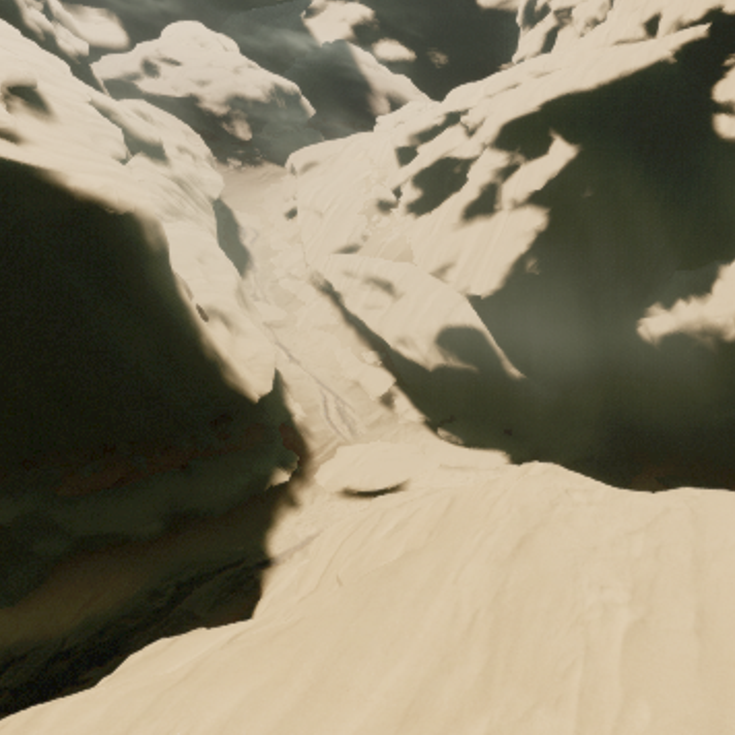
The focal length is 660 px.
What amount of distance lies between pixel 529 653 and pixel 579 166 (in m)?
26.0

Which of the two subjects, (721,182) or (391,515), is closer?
(391,515)

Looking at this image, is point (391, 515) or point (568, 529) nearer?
point (568, 529)

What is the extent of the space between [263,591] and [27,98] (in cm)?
1936

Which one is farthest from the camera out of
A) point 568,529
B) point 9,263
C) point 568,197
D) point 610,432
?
point 610,432

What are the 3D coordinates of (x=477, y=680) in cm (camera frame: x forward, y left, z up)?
(938, -157, -424)

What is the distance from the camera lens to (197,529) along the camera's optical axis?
77.9ft

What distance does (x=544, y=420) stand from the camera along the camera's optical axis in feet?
109

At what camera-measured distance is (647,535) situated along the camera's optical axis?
1162cm

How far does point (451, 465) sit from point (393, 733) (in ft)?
71.0

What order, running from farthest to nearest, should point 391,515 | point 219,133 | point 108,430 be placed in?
1. point 219,133
2. point 108,430
3. point 391,515

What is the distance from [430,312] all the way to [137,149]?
19.2 m

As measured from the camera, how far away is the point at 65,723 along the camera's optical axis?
32.7 ft

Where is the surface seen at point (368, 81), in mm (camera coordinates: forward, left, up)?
(76157, -340, 34229)

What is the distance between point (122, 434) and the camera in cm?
2247

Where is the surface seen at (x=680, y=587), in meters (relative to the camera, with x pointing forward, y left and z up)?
(10.36, -5.00, -3.45)

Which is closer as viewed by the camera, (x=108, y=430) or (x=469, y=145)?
(x=108, y=430)

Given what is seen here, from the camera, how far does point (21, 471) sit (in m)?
22.5

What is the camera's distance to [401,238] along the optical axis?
125 ft

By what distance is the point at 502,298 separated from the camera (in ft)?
106

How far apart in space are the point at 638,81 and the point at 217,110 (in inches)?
1462

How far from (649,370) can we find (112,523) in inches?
883

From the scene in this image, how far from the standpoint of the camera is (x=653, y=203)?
3014 centimetres
